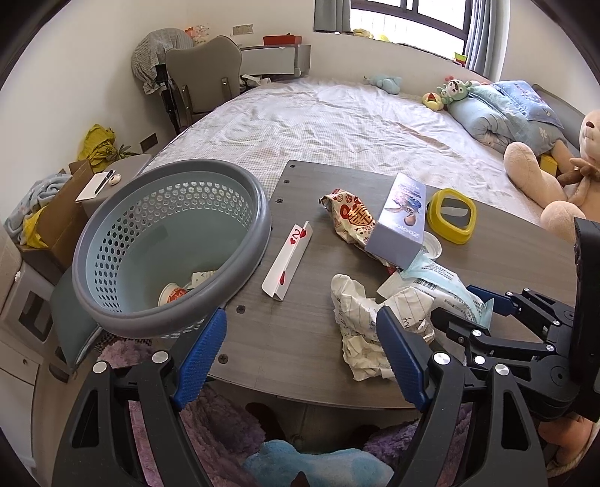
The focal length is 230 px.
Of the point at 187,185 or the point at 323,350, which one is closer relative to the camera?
the point at 323,350

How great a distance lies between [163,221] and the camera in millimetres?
347

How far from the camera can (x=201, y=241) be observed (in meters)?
0.411

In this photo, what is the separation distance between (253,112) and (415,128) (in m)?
0.644

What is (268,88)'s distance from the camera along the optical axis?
1.017 metres

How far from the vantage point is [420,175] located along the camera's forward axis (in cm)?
50.7

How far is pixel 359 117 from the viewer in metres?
0.752

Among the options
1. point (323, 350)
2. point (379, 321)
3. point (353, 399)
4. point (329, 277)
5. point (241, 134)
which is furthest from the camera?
point (241, 134)

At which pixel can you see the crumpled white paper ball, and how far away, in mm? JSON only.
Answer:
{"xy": [360, 326], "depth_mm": 159}

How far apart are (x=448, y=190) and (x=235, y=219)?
313 millimetres

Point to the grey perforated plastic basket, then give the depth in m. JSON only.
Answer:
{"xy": [113, 240], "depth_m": 0.263}

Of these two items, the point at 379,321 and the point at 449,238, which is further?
the point at 449,238

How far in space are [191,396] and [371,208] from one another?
27.2 cm

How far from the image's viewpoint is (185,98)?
102.1cm

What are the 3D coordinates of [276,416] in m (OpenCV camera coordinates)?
(-0.077, 0.515, 0.607)

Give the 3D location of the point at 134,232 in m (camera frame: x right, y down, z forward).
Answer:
(-0.276, -0.038, 0.307)

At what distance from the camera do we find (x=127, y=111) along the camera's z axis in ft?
3.068

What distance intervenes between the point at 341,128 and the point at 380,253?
0.633 metres

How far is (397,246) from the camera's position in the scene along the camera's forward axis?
180mm
